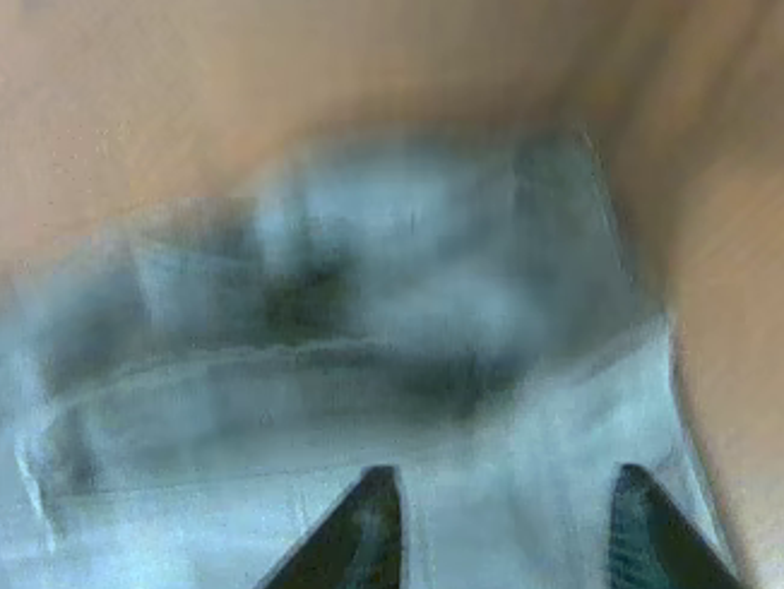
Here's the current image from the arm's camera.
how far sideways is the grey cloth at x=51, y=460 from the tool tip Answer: left 19.0 centimetres
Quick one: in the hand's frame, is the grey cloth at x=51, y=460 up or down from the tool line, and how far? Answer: down 14.5 centimetres
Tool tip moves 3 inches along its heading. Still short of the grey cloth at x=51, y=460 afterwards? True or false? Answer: true
